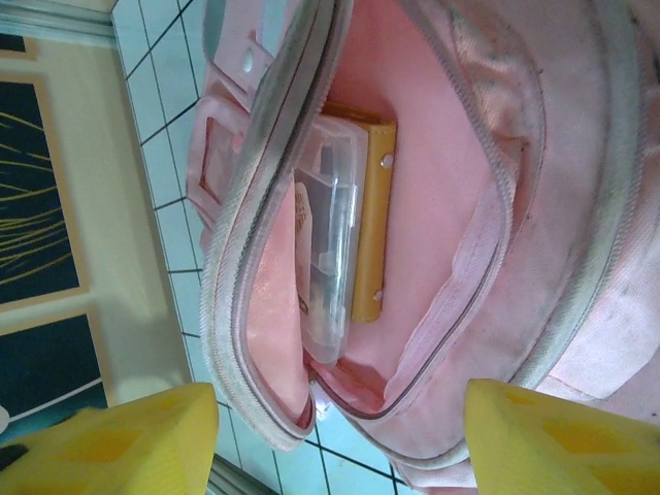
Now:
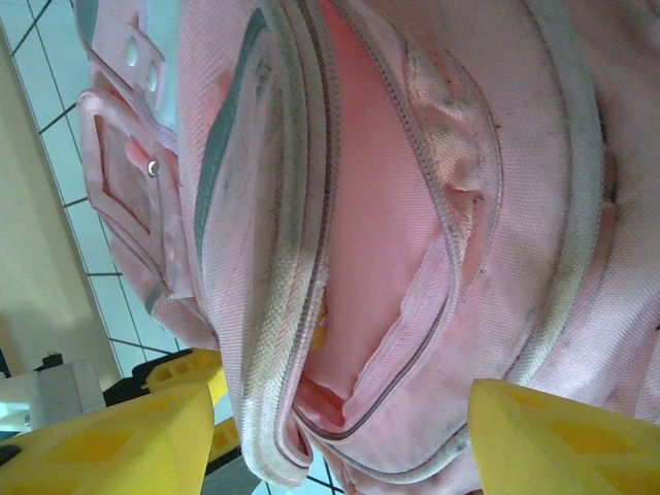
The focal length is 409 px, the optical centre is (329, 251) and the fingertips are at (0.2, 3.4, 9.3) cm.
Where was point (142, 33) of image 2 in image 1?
[258, 43]
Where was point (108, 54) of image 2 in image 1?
[227, 65]
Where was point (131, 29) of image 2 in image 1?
[249, 41]
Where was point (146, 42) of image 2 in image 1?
[261, 50]
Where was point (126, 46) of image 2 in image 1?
[243, 57]
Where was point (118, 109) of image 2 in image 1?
[232, 110]
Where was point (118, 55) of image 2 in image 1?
[236, 64]
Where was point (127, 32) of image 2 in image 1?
[245, 45]
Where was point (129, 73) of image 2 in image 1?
[244, 78]
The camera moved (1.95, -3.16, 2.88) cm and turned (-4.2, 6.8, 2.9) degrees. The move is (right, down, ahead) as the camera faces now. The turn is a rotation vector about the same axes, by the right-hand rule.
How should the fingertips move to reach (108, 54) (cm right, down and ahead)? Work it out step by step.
In image 1: (227, 65)
Lens distortion: small
With the camera's turn undone = (227, 65) rotated by (4.2, -6.8, -2.9) degrees = (158, 26)
Parallax in x = 158 - 108 = 50 px
Pixels from centre = 158 - 329 = -171 px
Depth = (focal length * move right - pixels from centre * move ahead) / parallax = (409 * 1.95 - (-171) * 2.88) / 50 = (797.55 - (-492.48)) / 50 = 1290.03 / 50 = 25.8 cm
Right of the camera ≈ -14.1 cm
Down from the camera ≈ -12.7 cm
Offset = (right, down, depth) - fingertips = (-14.1, -12.7, 25.8) - (0.2, 3.4, 9.3) = (-14.3, -16.1, 16.5) cm
Would the fingertips close on that exact spot? no
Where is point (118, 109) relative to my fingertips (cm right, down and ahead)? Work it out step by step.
In image 1: (232, 110)
Lens distortion: small
With the camera's turn undone = (232, 110) rotated by (4.2, -6.8, -2.9) degrees = (167, 76)
Parallax in x = 167 - 118 = 49 px
Pixels from centre = 167 - 329 = -162 px
Depth = (focal length * move right - pixels from centre * move ahead) / parallax = (409 * 1.95 - (-162) * 2.88) / 49 = (797.55 - (-466.56)) / 49 = 1264.11 / 49 = 25.8 cm
Right of the camera ≈ -13.6 cm
Down from the camera ≈ -9.0 cm
Offset = (right, down, depth) - fingertips = (-13.6, -9.0, 25.8) - (0.2, 3.4, 9.3) = (-13.8, -12.4, 16.5) cm
Would the fingertips close on that exact spot? no
